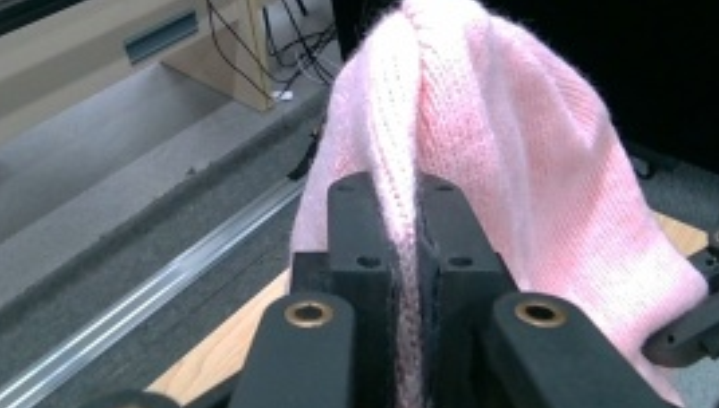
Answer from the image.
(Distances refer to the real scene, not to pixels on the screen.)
distance from the spot at <63, 28> to the spot at <97, 127> is roughly 2.0 ft
From the spot at <49, 30> to the spot at <618, 261> it is 4.3 ft.
Between the spot at <285, 6> and the spot at <63, 28>, the one that lies farther from the camera is the spot at <285, 6>.
The camera sees the spot at <97, 127> at a depth of 5.9 ft.
In this photo, of the spot at <618, 261> and the spot at <68, 320>, the more distant one is the spot at <68, 320>.
